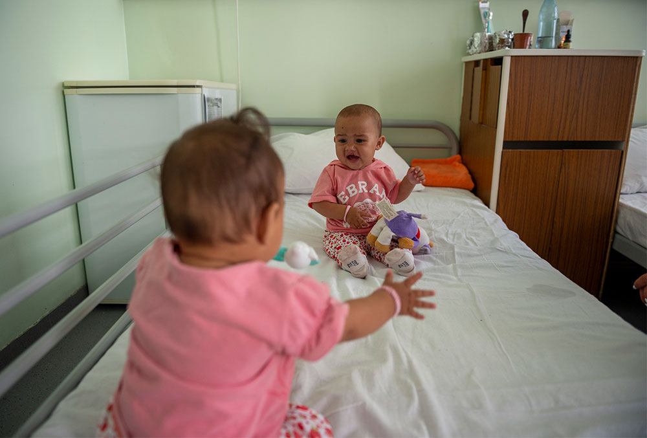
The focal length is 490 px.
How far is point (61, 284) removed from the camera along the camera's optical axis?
210 centimetres

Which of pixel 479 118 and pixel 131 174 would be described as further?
pixel 479 118

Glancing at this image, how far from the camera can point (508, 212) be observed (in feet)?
7.70

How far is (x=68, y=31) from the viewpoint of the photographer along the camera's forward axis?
6.93ft

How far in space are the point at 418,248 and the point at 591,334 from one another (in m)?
0.64

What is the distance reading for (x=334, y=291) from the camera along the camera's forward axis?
1371 millimetres

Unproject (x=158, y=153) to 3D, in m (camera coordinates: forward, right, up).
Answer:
(2.11, -0.71, 0.28)

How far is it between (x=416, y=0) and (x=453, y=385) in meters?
2.30

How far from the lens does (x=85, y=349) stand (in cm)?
190

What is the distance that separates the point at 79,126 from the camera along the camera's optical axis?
208 cm

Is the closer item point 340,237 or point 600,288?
point 340,237

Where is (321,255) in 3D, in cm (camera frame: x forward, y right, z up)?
(168, -1, -12)

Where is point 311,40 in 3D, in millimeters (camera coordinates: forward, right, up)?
(2746, -67, 998)

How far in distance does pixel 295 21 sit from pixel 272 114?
0.52m

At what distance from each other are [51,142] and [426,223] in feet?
5.11

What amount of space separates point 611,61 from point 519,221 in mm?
802

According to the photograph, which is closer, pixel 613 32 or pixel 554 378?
pixel 554 378

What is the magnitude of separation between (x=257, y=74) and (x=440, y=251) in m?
1.63

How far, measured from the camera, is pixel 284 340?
713 millimetres

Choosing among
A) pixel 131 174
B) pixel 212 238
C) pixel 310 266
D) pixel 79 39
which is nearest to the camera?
pixel 212 238

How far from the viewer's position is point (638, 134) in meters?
2.58

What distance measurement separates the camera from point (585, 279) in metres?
2.43

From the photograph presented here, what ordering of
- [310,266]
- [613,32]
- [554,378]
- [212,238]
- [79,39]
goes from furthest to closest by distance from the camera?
[613,32] → [79,39] → [310,266] → [554,378] → [212,238]
